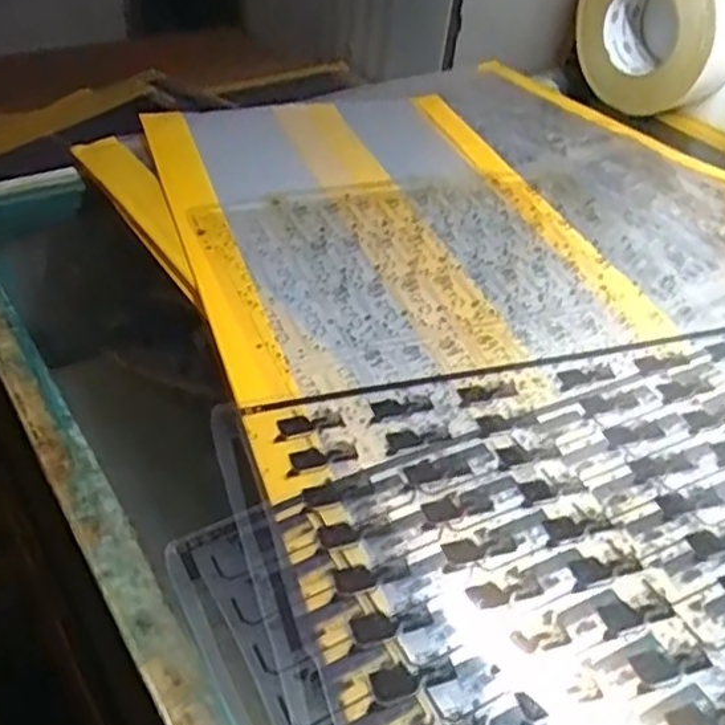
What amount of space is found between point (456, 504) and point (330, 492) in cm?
5.7

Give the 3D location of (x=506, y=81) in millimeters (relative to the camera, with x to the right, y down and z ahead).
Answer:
(144, -282, 794)

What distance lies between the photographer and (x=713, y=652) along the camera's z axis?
31.4cm

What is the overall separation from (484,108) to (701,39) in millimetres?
183

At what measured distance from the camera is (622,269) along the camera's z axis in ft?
1.73

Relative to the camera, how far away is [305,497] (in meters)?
0.35

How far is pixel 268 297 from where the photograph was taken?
1.521ft

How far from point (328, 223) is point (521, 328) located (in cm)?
15.4

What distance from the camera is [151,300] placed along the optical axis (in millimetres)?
719

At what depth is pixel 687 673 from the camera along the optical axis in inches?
11.96

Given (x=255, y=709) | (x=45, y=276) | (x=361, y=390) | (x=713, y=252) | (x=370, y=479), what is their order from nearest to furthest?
(x=255, y=709) < (x=370, y=479) < (x=361, y=390) < (x=713, y=252) < (x=45, y=276)

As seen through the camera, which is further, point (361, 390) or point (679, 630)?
point (361, 390)

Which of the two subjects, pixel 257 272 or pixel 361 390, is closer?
pixel 361 390

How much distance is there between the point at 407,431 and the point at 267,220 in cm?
21.2

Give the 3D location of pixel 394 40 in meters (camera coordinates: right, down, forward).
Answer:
(0.048, -0.499, 1.218)

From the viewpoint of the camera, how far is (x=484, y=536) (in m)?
0.34

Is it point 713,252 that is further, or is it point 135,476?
point 135,476

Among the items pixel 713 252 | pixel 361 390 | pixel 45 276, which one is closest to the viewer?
pixel 361 390

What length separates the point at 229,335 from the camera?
1.440ft

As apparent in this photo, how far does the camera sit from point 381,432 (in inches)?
15.32

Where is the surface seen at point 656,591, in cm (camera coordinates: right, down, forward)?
(12.3, 9.6, 33.3)

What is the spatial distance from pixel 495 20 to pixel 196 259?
2.318ft

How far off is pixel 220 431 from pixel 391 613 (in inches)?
5.17
